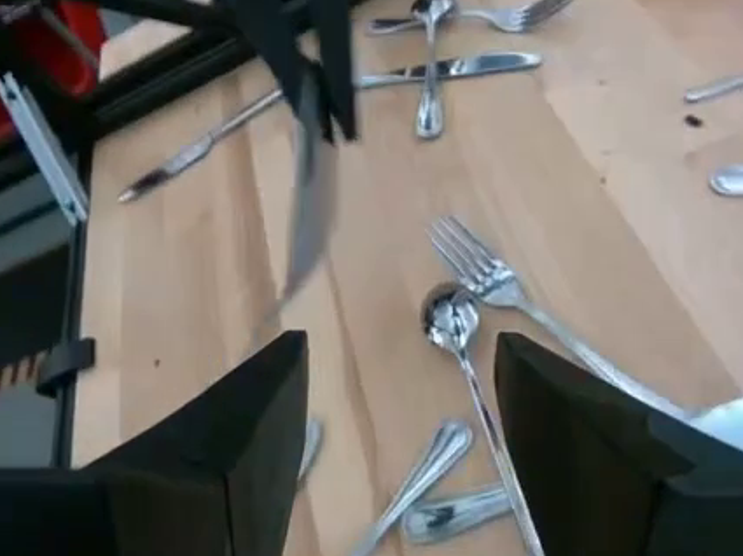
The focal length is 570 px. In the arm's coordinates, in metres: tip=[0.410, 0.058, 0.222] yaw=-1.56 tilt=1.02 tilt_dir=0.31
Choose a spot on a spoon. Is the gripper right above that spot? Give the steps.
Spoon: pixel (462, 313)
Spot straight below the gripper: (565, 518)
Error right in the image ≈ -0.037 m
Error up in the image ≈ 0.115 m
Image right, in the arm's axes = (cos(yaw), sin(yaw)) = (cos(-1.56), sin(-1.56)) = (0.011, -1.000)
Image up, in the arm's axes = (-sin(yaw), cos(yaw)) = (1.000, 0.011)
Move = error right × image right + error up × image up = -0.037 × (0.011, -1.000) + 0.115 × (1.000, 0.011) = (0.115, 0.038) m
Goal = tip + move = (0.410, 0.058) + (0.115, 0.038) = (0.525, 0.096) m
Distance to move = √(0.115² + 0.038²) = 0.121 m
Lined up (within 0.02 m)? 0.121 ≥ 0.02, so no
